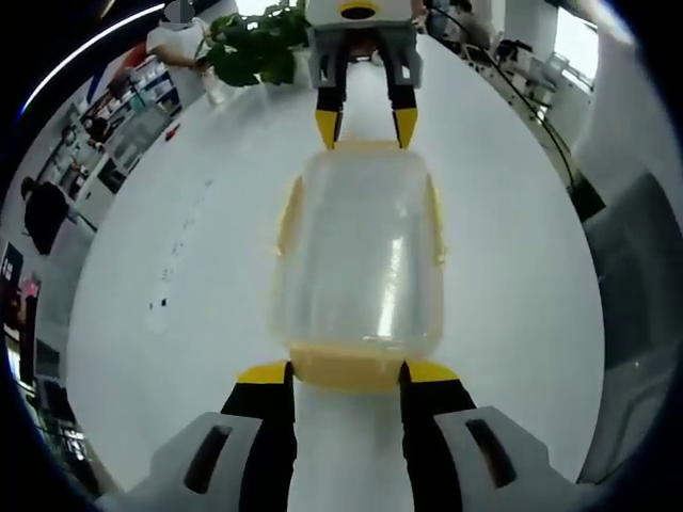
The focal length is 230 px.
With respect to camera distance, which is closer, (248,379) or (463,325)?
(248,379)

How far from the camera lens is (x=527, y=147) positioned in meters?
0.271

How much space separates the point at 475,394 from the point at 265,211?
295 mm

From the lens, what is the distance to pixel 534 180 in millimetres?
236

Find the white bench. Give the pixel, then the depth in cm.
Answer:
[192, 277], 23.3 cm

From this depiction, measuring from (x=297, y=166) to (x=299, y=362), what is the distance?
0.855ft

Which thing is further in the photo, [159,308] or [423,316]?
[159,308]

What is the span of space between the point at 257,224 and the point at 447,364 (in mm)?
247

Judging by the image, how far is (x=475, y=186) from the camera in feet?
0.792

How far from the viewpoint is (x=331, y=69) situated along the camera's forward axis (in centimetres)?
14.6

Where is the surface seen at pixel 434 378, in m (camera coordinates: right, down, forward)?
(0.038, 0.053, 0.083)

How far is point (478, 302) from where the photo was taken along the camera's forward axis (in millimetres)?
181

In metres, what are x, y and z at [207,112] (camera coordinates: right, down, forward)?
(-0.457, -0.475, 0.525)

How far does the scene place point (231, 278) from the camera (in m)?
0.224

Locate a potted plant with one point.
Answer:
(251, 43)

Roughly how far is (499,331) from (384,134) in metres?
0.300

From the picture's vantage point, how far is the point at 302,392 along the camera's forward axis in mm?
166

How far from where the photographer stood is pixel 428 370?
0.089m

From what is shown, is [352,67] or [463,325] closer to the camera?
[463,325]
